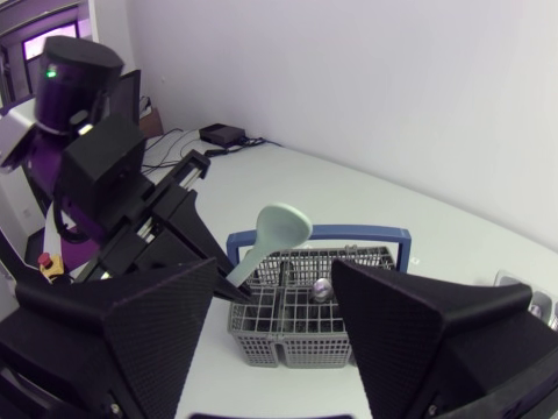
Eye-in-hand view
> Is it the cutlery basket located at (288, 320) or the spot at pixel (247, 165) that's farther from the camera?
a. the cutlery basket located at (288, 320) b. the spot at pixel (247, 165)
b
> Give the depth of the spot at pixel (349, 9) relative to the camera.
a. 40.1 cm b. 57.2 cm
b
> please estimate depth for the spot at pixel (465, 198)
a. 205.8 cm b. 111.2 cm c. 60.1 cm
c
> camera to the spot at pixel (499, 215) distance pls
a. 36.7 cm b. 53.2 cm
b
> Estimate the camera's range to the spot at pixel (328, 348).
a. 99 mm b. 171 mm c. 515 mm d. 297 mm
d
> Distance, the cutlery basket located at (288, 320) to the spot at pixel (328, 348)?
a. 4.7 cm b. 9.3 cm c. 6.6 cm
c
